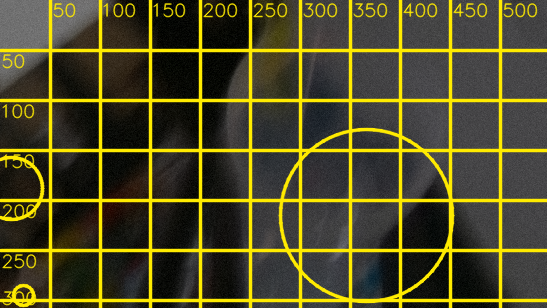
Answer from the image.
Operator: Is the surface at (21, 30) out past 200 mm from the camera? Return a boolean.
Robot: true
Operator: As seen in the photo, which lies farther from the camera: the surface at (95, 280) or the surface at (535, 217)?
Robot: surface at (95, 280)
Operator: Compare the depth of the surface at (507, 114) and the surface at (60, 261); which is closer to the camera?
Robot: surface at (507, 114)
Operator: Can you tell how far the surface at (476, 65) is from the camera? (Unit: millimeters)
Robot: 445
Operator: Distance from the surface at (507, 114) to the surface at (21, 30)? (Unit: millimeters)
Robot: 348
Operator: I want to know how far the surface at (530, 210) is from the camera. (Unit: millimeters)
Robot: 470
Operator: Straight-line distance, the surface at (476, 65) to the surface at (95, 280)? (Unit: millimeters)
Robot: 602
